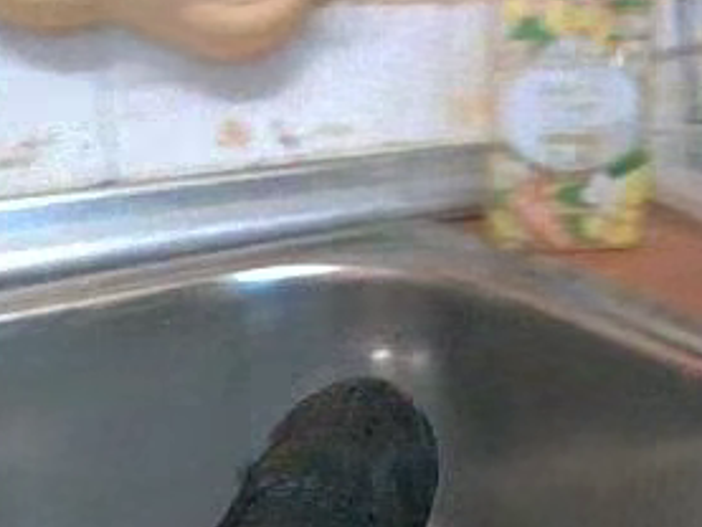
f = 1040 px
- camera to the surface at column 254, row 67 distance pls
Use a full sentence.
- The range from the camera to the surface at column 254, row 67 is 51.8 cm.
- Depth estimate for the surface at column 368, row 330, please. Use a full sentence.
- The camera sees the surface at column 368, row 330 at a depth of 43.7 cm.
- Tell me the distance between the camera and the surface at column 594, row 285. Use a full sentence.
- Seen from the camera, the surface at column 594, row 285 lies at a depth of 40.5 cm.
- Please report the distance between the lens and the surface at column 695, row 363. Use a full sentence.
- Along the camera's viewing axis, the surface at column 695, row 363 is 32.4 cm out.
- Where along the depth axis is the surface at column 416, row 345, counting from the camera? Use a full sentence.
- From the lens, the surface at column 416, row 345 is about 43.0 cm away.
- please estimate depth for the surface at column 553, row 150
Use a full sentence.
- The estimated depth of the surface at column 553, row 150 from the camera is 45.4 cm.
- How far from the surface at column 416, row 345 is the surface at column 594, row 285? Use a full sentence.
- distance from the surface at column 594, row 285 to the surface at column 416, row 345 is roughly 7.9 cm
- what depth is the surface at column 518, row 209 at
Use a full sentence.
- The photo places the surface at column 518, row 209 at a depth of 46.6 cm.
